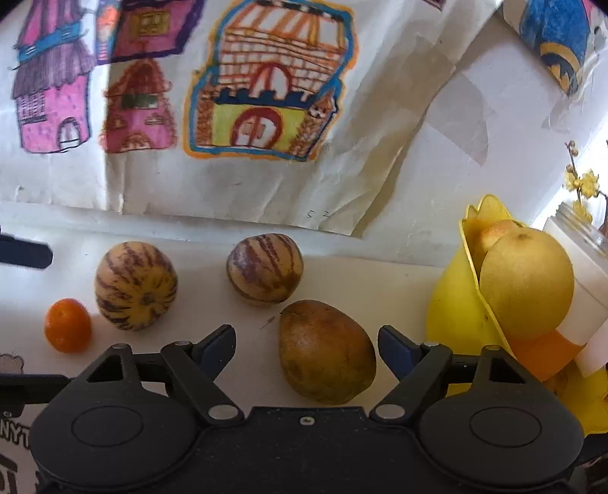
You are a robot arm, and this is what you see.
Q: For this photo, is the brown pear-shaped fruit at (327, 352) or the yellow pear at (526, 283) closer to the camera?
A: The yellow pear.
Q: Estimate depth: the yellow bowl at (452, 308).
A: Approximately 168 millimetres.
Q: Tell me the distance between the camera and pixel (462, 76).
A: Approximately 134 millimetres.
